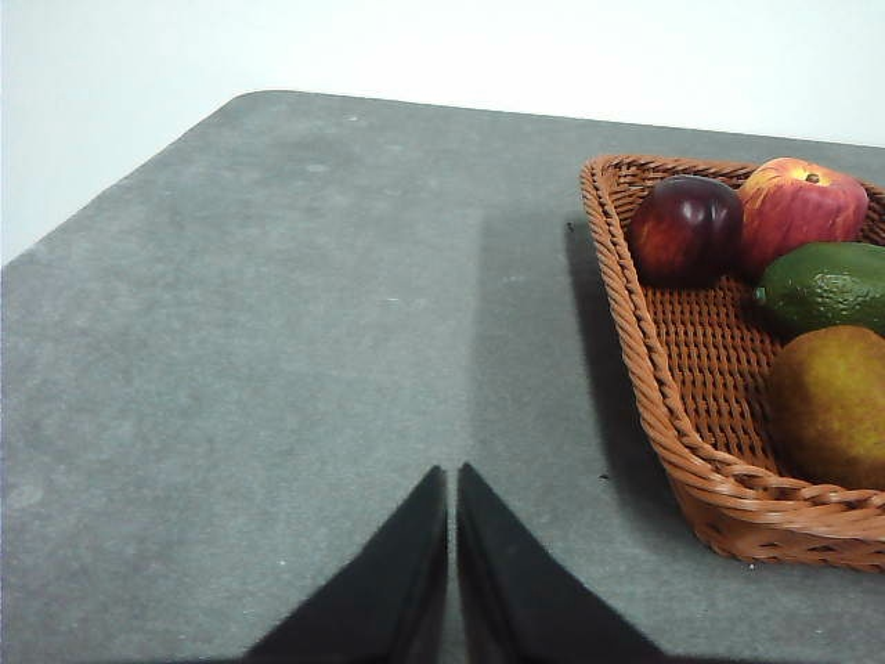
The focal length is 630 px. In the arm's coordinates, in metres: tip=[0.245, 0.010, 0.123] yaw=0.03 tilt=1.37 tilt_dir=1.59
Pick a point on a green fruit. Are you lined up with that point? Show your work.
Green fruit: pixel (828, 284)
Spot straight below the gripper: below the picture
Error right in the picture ≈ 0.186 m
Error up in the picture ≈ 0.188 m
Picture right, in the arm's axes = (cos(yaw), sin(yaw)) = (cos(0.03), sin(0.03)) = (1.000, 0.030)
Picture up, in the arm's axes = (-sin(yaw), cos(yaw)) = (-0.030, 1.000)
Move = error right × picture right + error up × picture up = 0.186 × (1.000, 0.030) + 0.188 × (-0.030, 1.000) = (0.180, 0.194) m
Target = tip + move = (0.245, 0.010) + (0.180, 0.194) = (0.425, 0.204) m
Length of the move = √(0.180² + 0.194²) = 0.265 m
Lined up (within 0.02 m)? 0.265 ≥ 0.02, so no
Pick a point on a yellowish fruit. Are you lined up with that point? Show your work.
Yellowish fruit: pixel (830, 404)
Spot straight below the gripper: below the picture
Error right in the picture ≈ 0.152 m
Error up in the picture ≈ 0.109 m
Picture right, in the arm's axes = (cos(yaw), sin(yaw)) = (cos(0.03), sin(0.03)) = (1.000, 0.030)
Picture up, in the arm's axes = (-sin(yaw), cos(yaw)) = (-0.030, 1.000)
Move = error right × picture right + error up × picture up = 0.152 × (1.000, 0.030) + 0.109 × (-0.030, 1.000) = (0.149, 0.114) m
Target = tip + move = (0.245, 0.010) + (0.149, 0.114) = (0.394, 0.124) m
Length of the move = √(0.149² + 0.114²) = 0.188 m
Lined up (within 0.02 m)? 0.188 ≥ 0.02, so no
